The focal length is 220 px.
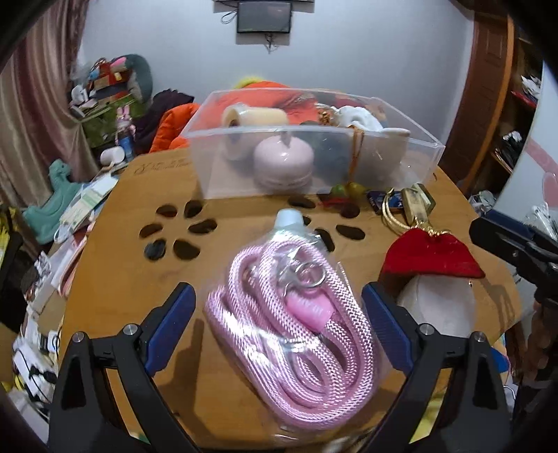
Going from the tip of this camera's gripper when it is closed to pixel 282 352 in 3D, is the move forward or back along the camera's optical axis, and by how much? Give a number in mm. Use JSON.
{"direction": "back", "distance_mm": 37}

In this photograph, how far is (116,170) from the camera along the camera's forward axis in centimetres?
75.9

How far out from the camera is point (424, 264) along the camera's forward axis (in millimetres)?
119

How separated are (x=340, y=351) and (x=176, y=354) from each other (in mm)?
101

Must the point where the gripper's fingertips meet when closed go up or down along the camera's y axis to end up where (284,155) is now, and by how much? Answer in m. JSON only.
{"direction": "up", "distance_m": 0.094}

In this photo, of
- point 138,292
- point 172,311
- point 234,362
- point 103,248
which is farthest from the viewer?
point 103,248

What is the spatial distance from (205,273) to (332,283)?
0.094 m

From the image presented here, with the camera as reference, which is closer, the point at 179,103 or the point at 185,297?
the point at 185,297

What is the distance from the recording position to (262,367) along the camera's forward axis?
0.290ft

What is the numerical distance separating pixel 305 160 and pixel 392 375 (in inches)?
7.27

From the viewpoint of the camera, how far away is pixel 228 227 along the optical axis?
7.17 inches

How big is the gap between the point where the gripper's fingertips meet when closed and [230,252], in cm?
5.4

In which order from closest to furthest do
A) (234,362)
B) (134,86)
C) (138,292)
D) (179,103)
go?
1. (234,362)
2. (138,292)
3. (179,103)
4. (134,86)

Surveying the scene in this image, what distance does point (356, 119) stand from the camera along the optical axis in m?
0.196

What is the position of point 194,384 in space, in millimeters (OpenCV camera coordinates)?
(-51, 98, 96)

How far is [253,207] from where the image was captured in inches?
7.89

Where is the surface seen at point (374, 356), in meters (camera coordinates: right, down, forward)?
(0.049, 0.067, 0.086)

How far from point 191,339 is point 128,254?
10.0 cm

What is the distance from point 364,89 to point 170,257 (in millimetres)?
2041

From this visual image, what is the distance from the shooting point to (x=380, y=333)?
83 millimetres

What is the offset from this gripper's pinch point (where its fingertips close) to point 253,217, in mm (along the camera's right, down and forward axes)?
(-22, -42, 61)

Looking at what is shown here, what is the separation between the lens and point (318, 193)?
0.215 meters

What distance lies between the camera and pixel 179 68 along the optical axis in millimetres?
1258

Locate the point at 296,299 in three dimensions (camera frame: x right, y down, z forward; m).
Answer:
(0.009, 0.040, 0.109)

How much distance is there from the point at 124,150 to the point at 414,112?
2461 millimetres

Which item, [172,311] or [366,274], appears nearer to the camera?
[172,311]
